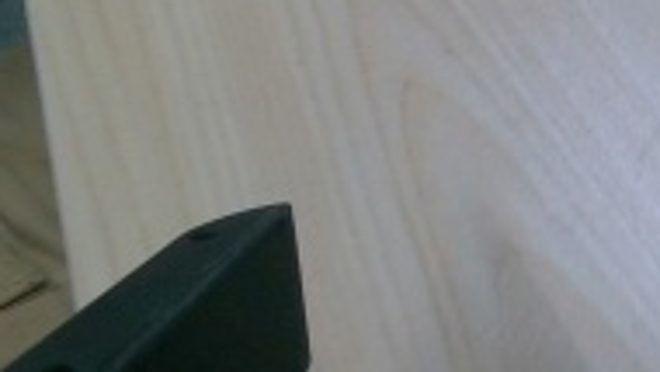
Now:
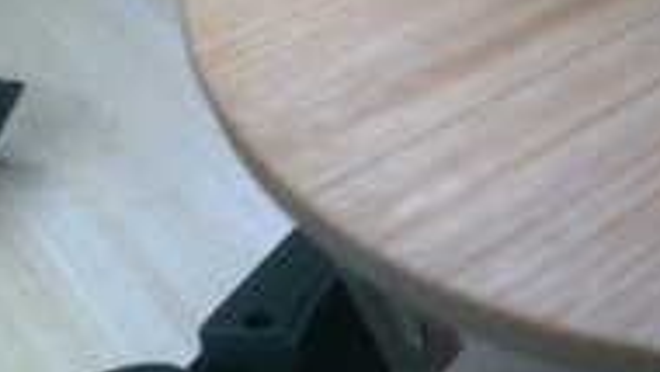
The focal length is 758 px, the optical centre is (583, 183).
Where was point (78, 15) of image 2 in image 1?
out of view
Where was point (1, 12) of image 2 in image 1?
out of view
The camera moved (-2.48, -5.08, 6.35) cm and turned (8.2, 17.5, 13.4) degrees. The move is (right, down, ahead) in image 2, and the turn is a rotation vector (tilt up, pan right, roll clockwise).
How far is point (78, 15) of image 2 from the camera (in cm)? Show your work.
In image 1: out of view, so can't triangulate
Depth: about 16.8 cm
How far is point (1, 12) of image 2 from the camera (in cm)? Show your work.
In image 1: out of view, so can't triangulate
Depth: about 16.8 cm
